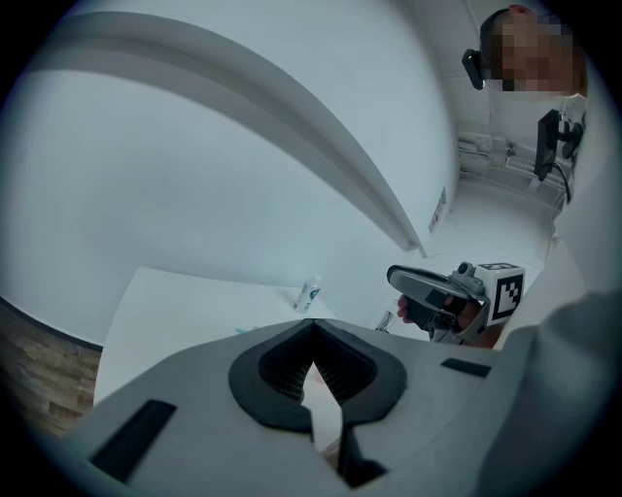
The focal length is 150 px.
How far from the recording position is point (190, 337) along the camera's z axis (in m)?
0.267

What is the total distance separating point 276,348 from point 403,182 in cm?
102.0

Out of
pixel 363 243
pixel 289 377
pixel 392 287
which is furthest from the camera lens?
pixel 392 287

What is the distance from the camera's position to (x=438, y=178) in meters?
1.120

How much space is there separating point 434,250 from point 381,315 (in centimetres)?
134.5

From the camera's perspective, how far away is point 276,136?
467 millimetres

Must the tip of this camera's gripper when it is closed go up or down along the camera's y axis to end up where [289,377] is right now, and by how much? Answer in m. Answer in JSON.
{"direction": "down", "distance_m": 0.030}

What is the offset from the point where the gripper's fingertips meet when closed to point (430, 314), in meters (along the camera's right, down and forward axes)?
(0.189, 0.058, 0.084)

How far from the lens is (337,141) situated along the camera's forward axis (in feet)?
1.782

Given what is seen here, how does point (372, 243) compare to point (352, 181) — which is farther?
point (372, 243)

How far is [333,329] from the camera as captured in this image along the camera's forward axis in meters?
0.093

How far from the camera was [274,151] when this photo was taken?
49.0 cm

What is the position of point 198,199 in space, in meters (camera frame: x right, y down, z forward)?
(-0.392, -0.172, 0.417)

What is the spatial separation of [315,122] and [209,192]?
0.480m

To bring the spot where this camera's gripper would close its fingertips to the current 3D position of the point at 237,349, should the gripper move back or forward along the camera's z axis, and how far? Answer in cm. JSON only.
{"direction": "back", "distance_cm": 5.0}

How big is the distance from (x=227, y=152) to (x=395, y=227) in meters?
1.351

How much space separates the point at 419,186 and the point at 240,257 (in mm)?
1267

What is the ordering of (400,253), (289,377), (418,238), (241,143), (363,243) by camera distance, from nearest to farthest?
(289,377), (241,143), (363,243), (418,238), (400,253)

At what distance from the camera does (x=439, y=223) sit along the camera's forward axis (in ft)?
5.774

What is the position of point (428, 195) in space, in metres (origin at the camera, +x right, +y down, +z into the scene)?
(1.044, -0.484, 1.078)

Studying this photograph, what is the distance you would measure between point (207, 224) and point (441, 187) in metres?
2.104

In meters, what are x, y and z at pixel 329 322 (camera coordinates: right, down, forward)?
(0.013, 0.055, 0.102)

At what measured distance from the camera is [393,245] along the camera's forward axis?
1.360m

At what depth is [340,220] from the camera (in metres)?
0.825

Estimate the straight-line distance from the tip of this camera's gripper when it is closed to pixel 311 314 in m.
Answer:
0.576

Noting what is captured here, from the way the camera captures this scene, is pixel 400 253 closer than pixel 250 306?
No

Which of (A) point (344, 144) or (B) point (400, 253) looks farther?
(B) point (400, 253)
